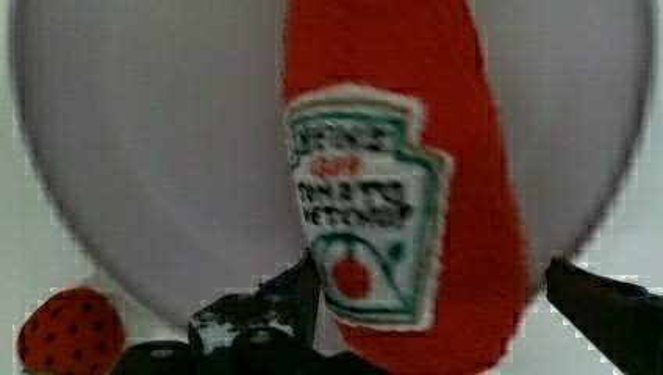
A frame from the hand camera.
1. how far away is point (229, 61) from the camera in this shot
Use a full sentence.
The depth at point (229, 61) is 19.0 cm.
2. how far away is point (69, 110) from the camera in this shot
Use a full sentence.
The depth at point (69, 110) is 18.6 cm.
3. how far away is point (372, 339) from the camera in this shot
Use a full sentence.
The depth at point (372, 339) is 15.4 cm.
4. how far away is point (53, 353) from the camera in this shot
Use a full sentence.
The depth at point (53, 353) is 18.3 cm.
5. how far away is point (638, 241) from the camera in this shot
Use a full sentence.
The depth at point (638, 241) is 19.6 cm.
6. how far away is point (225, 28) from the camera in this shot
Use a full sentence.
The depth at point (225, 28) is 18.9 cm.
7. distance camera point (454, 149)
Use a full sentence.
Point (454, 149) lies at roughly 14.1 cm from the camera.
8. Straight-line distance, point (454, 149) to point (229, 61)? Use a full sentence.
distance from point (454, 149) to point (229, 61) is roughly 9.8 cm
